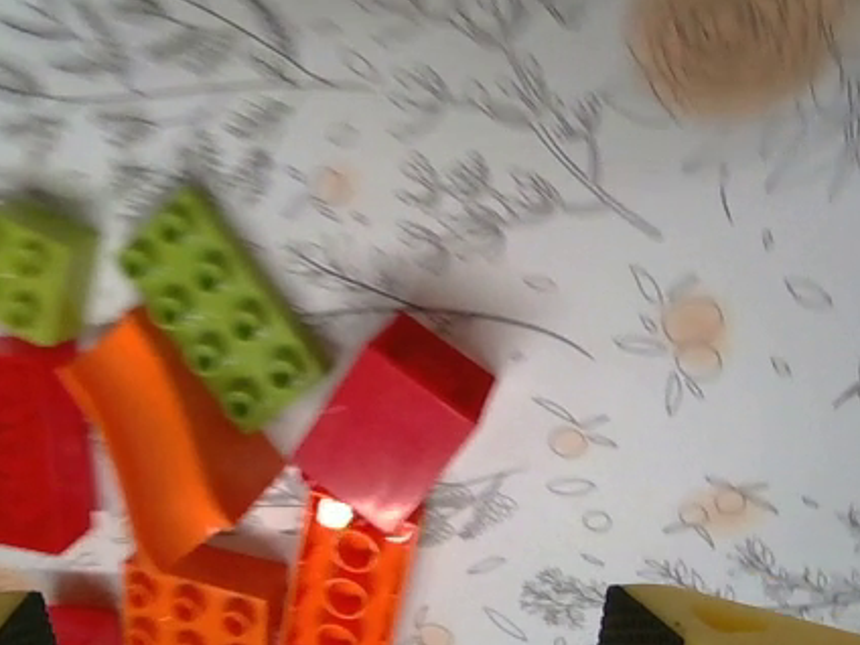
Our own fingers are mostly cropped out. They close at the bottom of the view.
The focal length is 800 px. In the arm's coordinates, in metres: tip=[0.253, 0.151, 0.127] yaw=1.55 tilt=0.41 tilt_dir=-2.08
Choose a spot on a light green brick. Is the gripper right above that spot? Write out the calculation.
Light green brick: at (238, 333)
Spot straight below the gripper: (489, 351)
Offset right in the picture ≈ -0.064 m
Offset up in the picture ≈ 0.004 m
Picture right, in the arm's axes = (cos(yaw), sin(yaw)) = (cos(1.55), sin(1.55)) = (0.021, 1.000)
Picture up, in the arm's axes = (-sin(yaw), cos(yaw)) = (-1.000, 0.021)
Move = offset right × picture right + offset up × picture up = -0.064 × (0.021, 1.000) + 0.004 × (-1.000, 0.021) = (-0.005, -0.064) m
Target = tip + move = (0.253, 0.151) + (-0.005, -0.064) = (0.248, 0.087) m
Length of the move = √((-0.005)² + (-0.064)²) = 0.064 m
Lined up (within 0.02 m)? 0.064 ≥ 0.02, so no
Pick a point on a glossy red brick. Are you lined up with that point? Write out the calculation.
Glossy red brick: at (31, 467)
Spot straight below the gripper: (489, 351)
Offset right in the picture ≈ -0.130 m
Offset up in the picture ≈ -0.041 m
Picture right, in the arm's axes = (cos(yaw), sin(yaw)) = (cos(1.55), sin(1.55)) = (0.021, 1.000)
Picture up, in the arm's axes = (-sin(yaw), cos(yaw)) = (-1.000, 0.021)
Move = offset right × picture right + offset up × picture up = -0.130 × (0.021, 1.000) + (-0.041) × (-1.000, 0.021) = (0.038, -0.131) m
Target = tip + move = (0.253, 0.151) + (0.038, -0.131) = (0.291, 0.020) m
Length of the move = √(0.038² + (-0.131)²) = 0.136 m
Lined up (within 0.02 m)? 0.136 ≥ 0.02, so no
